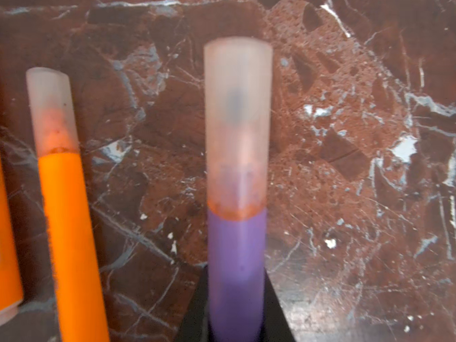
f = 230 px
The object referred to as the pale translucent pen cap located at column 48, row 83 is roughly 3.5 centimetres long.
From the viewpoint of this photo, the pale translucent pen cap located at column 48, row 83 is 9.9 centimetres away.
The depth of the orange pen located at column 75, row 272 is 9.3 centimetres.
